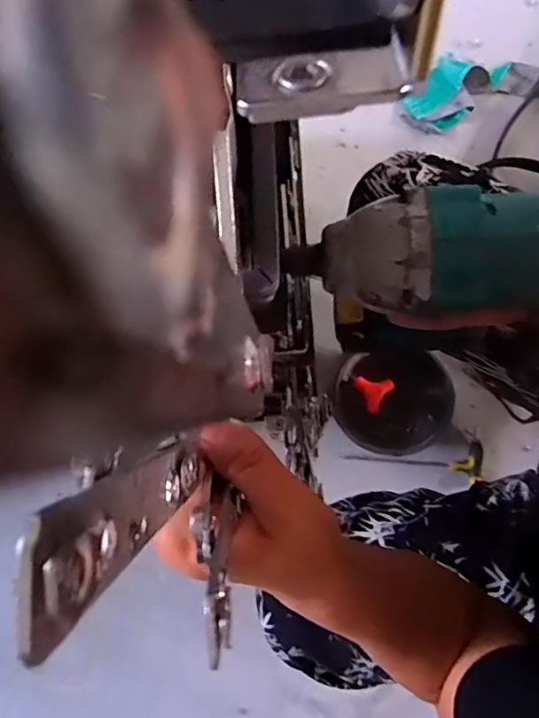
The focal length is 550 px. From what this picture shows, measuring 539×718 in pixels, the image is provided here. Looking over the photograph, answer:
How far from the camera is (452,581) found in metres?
0.39

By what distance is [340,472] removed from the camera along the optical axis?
2.806 feet

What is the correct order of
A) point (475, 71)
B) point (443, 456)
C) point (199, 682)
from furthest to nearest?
1. point (475, 71)
2. point (443, 456)
3. point (199, 682)

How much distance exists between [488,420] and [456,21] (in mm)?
728

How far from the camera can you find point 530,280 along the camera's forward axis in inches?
9.72

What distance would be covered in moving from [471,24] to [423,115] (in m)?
0.21

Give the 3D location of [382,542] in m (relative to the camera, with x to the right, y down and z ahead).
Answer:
(0.116, 0.189, 0.570)

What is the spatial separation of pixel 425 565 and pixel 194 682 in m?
0.53

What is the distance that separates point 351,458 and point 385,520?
272 mm

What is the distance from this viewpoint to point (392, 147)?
97.9 centimetres

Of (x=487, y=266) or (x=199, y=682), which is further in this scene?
(x=199, y=682)

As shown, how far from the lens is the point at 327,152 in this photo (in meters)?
0.97

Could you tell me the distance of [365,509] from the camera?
2.011ft

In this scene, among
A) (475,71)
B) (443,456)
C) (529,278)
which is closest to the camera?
(529,278)

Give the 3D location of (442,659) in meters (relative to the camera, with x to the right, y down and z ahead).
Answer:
(0.109, 0.190, 0.349)

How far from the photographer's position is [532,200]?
260 millimetres

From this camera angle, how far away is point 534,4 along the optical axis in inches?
41.12

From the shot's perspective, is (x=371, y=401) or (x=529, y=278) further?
(x=371, y=401)

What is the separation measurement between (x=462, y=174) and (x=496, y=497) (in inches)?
14.22

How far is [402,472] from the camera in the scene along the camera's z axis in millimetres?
852

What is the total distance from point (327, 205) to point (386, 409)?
1.221ft

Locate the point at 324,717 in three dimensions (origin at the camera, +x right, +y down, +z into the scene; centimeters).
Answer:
(7.8, 50.8, 78.4)

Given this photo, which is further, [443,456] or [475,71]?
[475,71]
